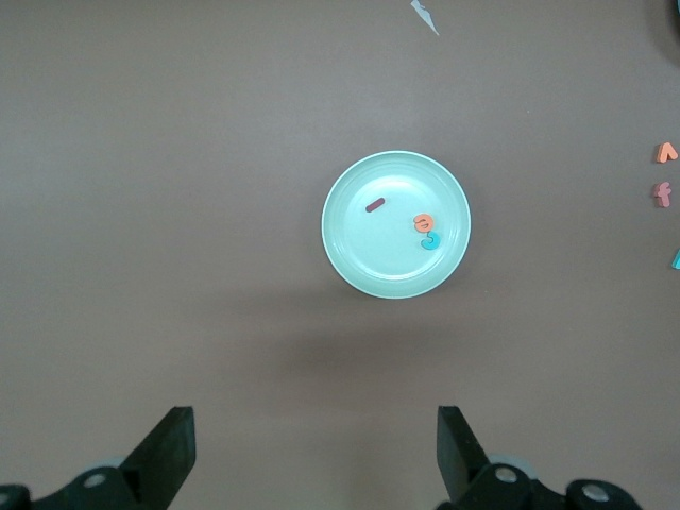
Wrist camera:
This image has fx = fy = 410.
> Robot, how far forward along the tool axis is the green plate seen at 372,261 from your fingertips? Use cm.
Roughly 41.3 cm ahead of the tips.
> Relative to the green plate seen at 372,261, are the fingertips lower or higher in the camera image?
In the camera image, the fingertips appear lower than the green plate seen at 372,261.
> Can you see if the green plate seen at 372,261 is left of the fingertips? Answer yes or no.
No
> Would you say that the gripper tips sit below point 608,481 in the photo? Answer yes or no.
No.
